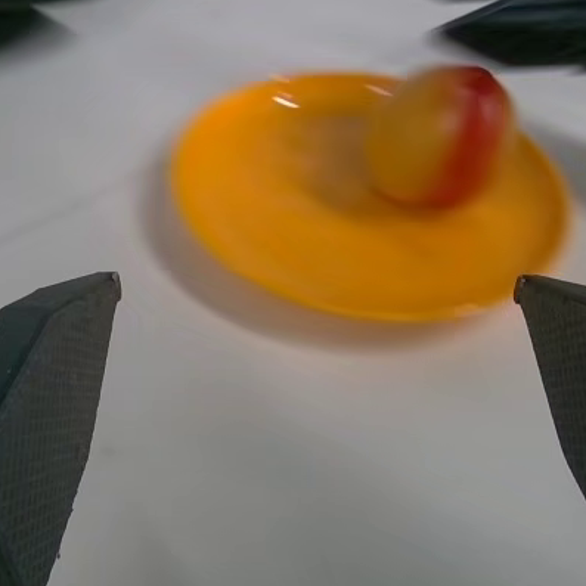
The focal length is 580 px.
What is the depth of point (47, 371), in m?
0.072
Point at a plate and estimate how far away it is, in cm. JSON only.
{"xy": [282, 201], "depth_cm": 29.0}
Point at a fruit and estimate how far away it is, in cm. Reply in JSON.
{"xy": [439, 136], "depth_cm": 25.7}
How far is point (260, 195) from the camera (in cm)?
29.2
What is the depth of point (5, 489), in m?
0.061
